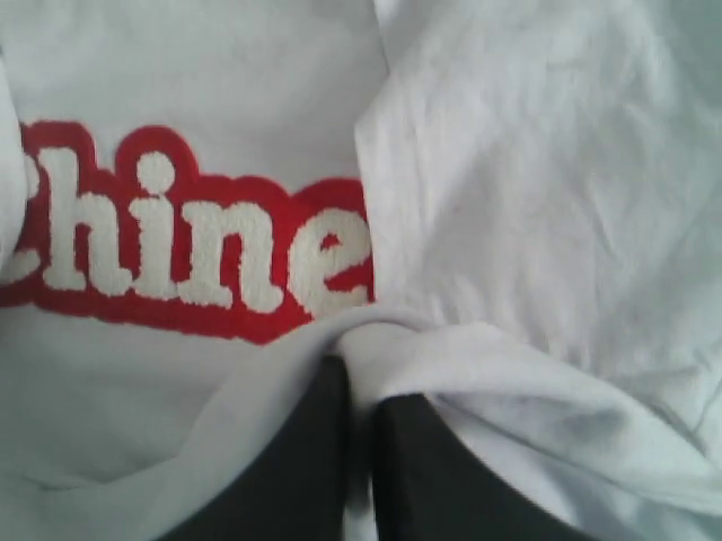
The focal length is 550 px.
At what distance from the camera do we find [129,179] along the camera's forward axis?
241 mm

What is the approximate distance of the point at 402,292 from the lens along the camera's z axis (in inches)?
7.78

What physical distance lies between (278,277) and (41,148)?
5.07 inches

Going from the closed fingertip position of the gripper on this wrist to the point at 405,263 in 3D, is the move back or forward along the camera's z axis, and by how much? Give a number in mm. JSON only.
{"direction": "forward", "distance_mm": 79}

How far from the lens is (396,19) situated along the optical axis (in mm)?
199

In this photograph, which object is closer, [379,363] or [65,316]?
[379,363]

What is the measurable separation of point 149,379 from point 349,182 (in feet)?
0.408

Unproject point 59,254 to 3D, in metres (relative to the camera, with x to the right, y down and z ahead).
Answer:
(-0.136, 0.003, 0.256)

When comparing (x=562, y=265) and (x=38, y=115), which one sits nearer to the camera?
(x=562, y=265)

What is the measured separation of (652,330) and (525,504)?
0.437 feet

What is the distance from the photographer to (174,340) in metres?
0.240

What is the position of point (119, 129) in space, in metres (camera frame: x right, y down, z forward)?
(-0.103, -0.051, 0.241)

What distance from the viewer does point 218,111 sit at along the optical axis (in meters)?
0.228

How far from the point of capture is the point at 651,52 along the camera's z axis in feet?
0.592

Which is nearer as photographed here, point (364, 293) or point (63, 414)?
point (364, 293)

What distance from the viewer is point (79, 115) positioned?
0.810ft

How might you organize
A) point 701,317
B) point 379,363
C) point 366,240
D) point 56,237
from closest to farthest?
1. point 379,363
2. point 701,317
3. point 366,240
4. point 56,237

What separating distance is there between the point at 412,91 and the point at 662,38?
0.266 feet

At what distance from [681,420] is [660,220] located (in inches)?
2.40

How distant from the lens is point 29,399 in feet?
0.869

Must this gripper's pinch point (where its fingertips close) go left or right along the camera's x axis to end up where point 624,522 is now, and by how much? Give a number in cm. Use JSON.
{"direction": "right", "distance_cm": 7.7}

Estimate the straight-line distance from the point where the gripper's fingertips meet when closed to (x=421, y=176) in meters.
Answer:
0.094

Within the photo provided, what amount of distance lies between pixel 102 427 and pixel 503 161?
20.8cm

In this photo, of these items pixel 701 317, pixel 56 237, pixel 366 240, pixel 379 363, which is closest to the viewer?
pixel 379 363

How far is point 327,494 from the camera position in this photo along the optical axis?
0.227ft

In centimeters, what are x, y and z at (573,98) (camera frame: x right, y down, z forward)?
(7.1, -4.9, 18.5)

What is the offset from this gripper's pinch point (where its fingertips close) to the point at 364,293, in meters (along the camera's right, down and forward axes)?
(0.001, -0.016, 0.091)
